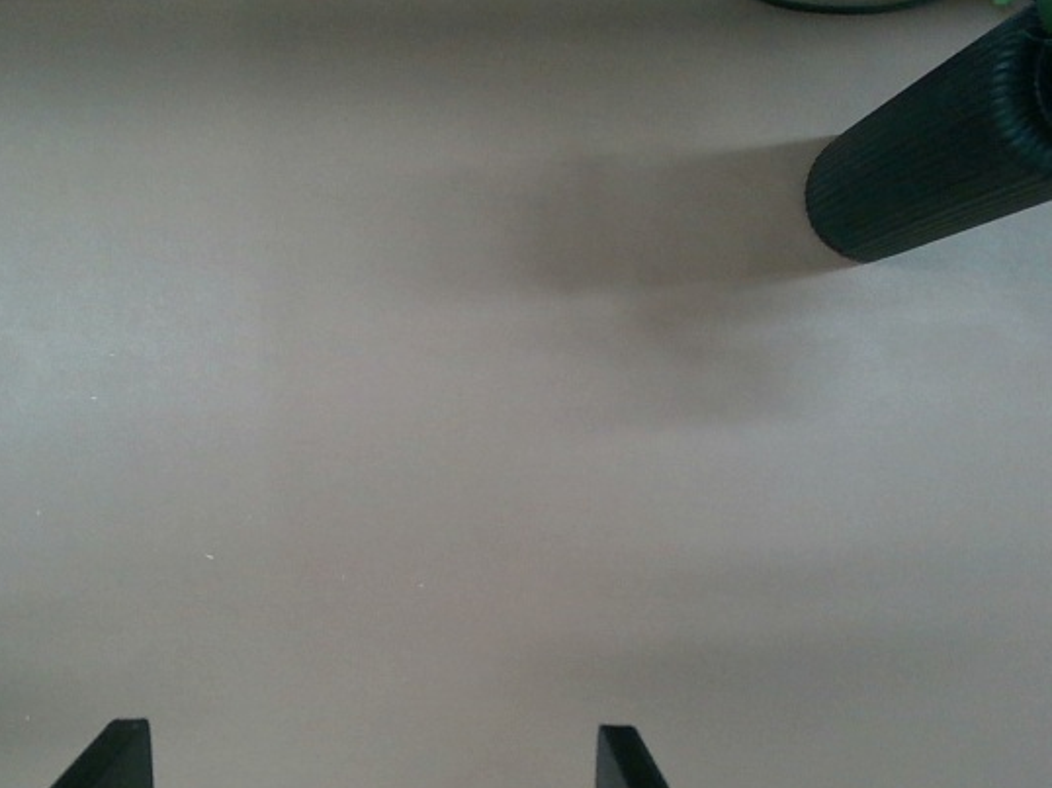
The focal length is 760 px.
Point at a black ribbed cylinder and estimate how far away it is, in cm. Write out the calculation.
Location: (955, 153)
Edges: (904, 89), (992, 219)
Size in pixels = √((992 - 904)² + (219 - 89)²) = 157 px
Real size ≈ 9.1 cm
Depth = focal length · real size / size in pixels = 760 · 9.1 / 157 = 44.1 cm
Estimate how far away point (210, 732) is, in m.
0.576
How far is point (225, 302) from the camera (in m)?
0.553
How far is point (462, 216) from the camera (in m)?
0.551
